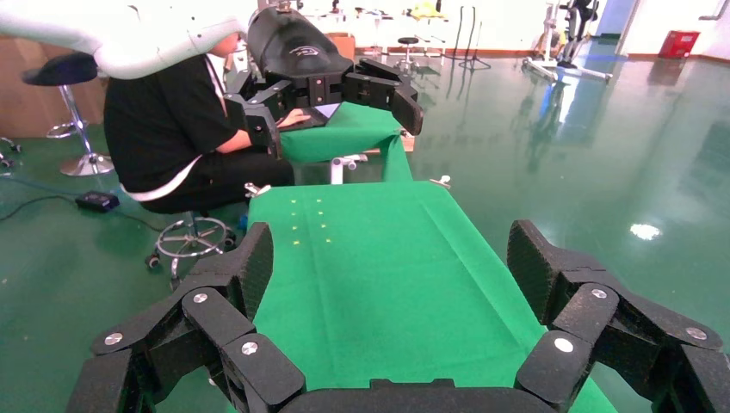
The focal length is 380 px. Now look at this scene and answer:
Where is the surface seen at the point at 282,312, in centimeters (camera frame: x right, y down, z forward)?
(-15.9, 19.2, 70.5)

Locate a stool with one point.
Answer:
(194, 237)

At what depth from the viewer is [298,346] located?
64.6cm

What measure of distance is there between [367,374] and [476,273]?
0.335 m

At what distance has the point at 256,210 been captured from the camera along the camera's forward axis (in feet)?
3.250

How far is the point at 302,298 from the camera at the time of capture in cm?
73.6

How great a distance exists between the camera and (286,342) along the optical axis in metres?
0.650

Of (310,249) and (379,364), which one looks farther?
(310,249)

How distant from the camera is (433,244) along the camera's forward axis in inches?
34.77

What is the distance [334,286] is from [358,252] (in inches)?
4.68

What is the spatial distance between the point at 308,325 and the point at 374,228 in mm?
325

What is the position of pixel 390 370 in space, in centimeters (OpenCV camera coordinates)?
(3.7, 26.1, 61.1)

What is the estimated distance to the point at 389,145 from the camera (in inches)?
62.27

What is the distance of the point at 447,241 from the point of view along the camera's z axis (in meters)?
0.891

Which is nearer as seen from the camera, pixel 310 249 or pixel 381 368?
pixel 381 368

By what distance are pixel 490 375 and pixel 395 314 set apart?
193 millimetres

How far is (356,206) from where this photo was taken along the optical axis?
40.09 inches
